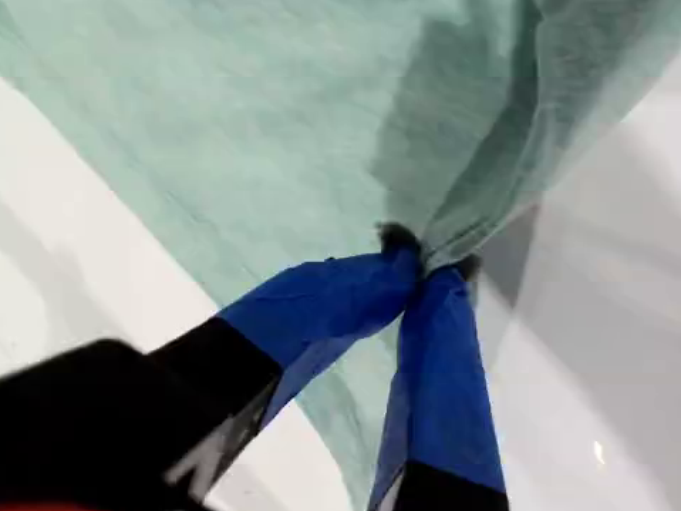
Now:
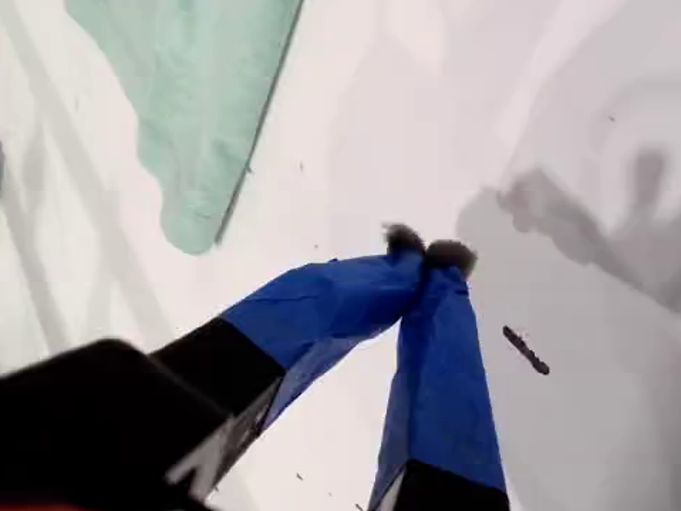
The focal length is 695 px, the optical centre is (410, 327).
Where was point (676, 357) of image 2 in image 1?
out of view
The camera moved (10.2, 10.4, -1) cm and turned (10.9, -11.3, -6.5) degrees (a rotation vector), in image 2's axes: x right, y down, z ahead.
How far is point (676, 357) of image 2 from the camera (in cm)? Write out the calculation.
Match in image 1: out of view, so can't triangulate
Depth ≈ 16.5 cm
